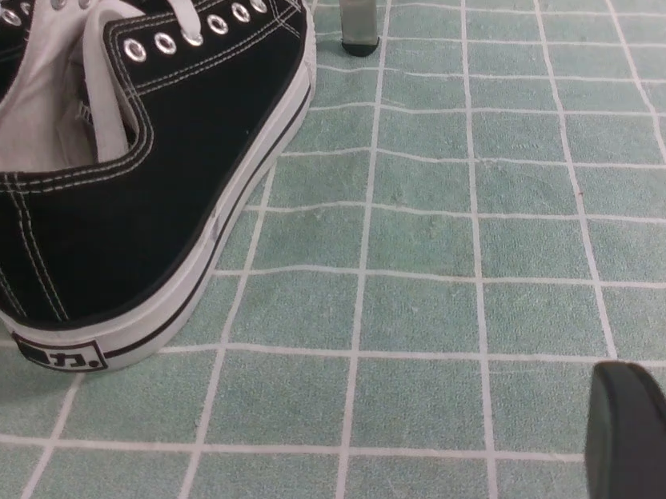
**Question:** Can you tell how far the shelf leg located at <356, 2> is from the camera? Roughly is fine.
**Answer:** 425 millimeters

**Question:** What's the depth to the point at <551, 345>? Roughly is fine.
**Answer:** 279 millimeters

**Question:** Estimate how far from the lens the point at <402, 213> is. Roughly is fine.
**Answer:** 341 millimeters

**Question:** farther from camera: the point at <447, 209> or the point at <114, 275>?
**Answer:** The point at <447, 209>

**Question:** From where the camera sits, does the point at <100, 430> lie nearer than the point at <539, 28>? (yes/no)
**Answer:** Yes

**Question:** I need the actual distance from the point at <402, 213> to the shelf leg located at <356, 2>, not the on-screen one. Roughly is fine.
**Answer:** 154 millimeters

